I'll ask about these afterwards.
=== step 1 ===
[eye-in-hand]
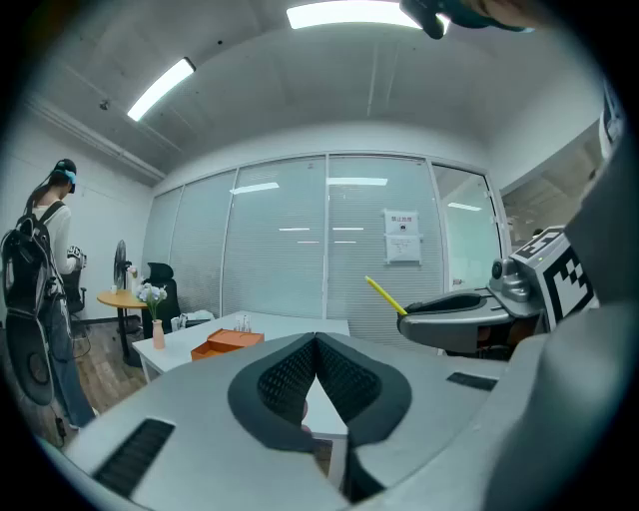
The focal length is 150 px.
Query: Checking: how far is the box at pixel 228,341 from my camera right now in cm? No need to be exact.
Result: About 57 centimeters
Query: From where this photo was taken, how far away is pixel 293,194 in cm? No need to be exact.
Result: About 146 centimeters
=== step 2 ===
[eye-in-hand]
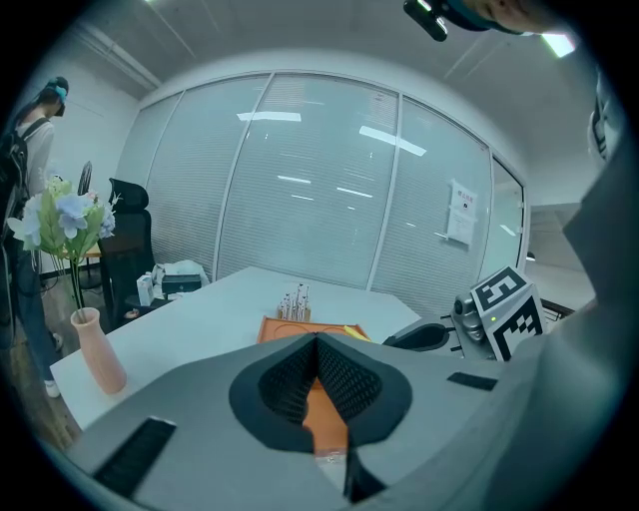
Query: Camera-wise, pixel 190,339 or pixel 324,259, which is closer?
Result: Pixel 190,339
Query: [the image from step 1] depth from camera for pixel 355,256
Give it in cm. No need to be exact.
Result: About 130 centimeters
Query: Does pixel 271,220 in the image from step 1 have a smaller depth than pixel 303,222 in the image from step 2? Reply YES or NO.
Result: NO
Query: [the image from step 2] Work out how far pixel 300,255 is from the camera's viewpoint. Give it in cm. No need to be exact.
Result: About 97 centimeters
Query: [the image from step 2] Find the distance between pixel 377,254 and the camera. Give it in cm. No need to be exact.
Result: About 97 centimeters
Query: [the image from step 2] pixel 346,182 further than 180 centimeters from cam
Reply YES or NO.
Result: NO
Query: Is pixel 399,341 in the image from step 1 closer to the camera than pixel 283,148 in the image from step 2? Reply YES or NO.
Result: NO
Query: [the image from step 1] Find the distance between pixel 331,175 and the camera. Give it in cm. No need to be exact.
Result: About 143 centimeters
